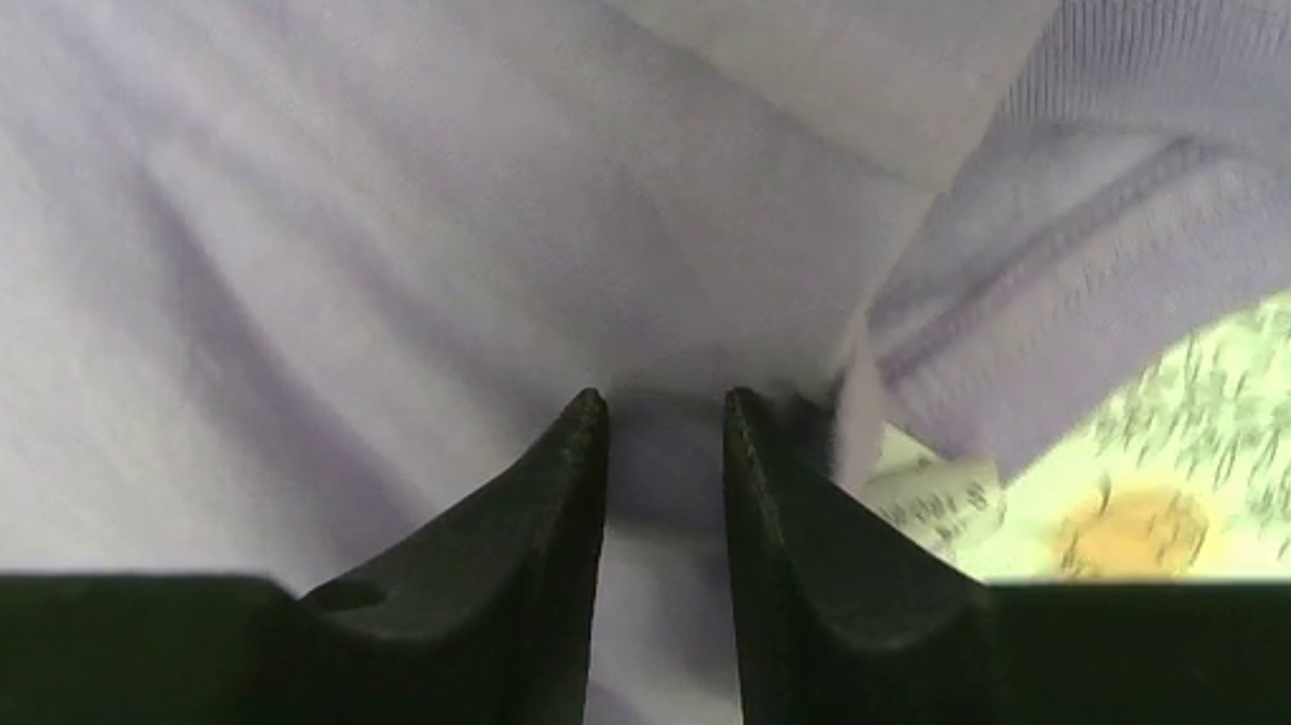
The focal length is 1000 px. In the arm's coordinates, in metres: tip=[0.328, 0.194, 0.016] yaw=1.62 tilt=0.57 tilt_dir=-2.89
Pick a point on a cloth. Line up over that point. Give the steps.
Cloth: pixel (381, 59)
Going straight down, the gripper lands at: (663, 412)
Error right in the image ~ -0.038 m
Error up in the image ~ 0.052 m
Image right, in the arm's axes = (cos(yaw), sin(yaw)) = (cos(1.62), sin(1.62)) = (-0.049, 0.999)
Image up, in the arm's axes = (-sin(yaw), cos(yaw)) = (-0.999, -0.049)
Move = error right * image right + error up * image up = -0.038 * (-0.049, 0.999) + 0.052 * (-0.999, -0.049) = (-0.050, -0.041) m
New position = tip + move = (0.328, 0.194) + (-0.050, -0.041) = (0.278, 0.153) m
Distance to move = sqrt((-0.050)**2 + (-0.041)**2) = 0.065 m
Lined up before the move (within 0.02 m)? 0.065 >= 0.02, so no
